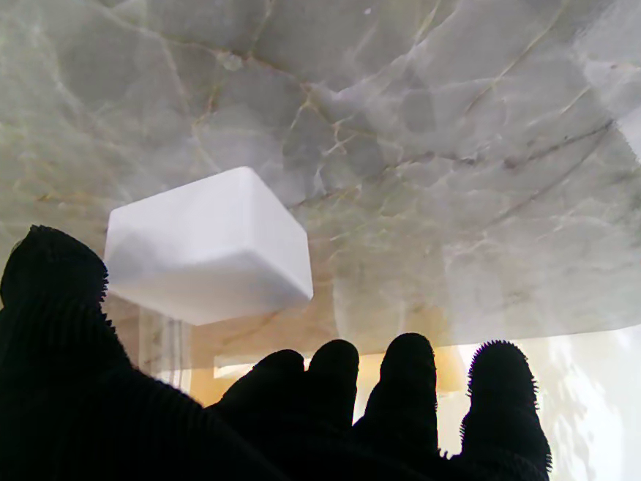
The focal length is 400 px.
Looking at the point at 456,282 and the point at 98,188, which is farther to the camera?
the point at 456,282

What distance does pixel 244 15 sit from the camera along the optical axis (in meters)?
0.086

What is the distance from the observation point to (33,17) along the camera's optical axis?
3.07 inches

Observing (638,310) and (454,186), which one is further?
(638,310)

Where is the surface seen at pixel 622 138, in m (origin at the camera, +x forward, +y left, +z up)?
(0.143, -0.104, 0.035)

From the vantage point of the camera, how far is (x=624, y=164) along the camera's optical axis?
159 millimetres

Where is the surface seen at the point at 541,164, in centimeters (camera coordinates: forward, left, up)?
(15.2, -8.1, 2.8)

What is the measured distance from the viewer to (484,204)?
17.3cm

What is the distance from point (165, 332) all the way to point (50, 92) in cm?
21.0

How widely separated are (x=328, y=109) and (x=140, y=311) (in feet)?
0.597

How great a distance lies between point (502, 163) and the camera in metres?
0.147

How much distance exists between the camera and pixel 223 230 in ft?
0.397

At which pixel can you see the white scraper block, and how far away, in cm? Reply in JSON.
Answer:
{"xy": [207, 247], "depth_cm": 12.1}

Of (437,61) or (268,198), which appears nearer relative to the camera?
(437,61)

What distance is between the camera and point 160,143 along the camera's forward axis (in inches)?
4.54

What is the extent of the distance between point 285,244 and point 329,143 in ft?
0.129

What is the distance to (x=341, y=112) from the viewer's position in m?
0.114

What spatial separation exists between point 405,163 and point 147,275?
9.4 cm
